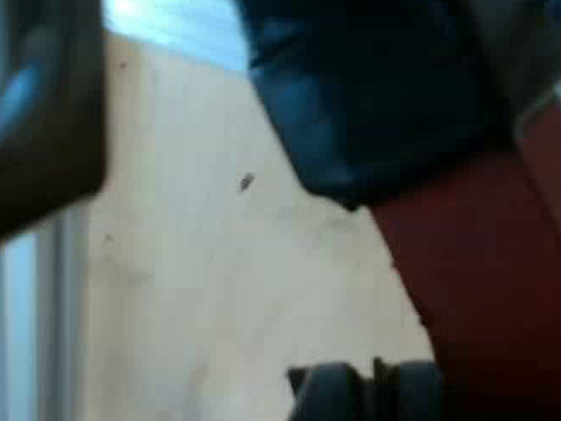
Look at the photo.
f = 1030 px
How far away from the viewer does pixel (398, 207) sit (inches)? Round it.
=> Approximately 4 in.
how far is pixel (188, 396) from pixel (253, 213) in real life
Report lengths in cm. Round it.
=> Approximately 9 cm.
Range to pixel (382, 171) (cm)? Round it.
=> Approximately 9 cm.
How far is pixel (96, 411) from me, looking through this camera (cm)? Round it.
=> Approximately 42 cm.
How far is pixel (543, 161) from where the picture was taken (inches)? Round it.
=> Approximately 4 in.
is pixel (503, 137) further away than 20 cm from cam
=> No.
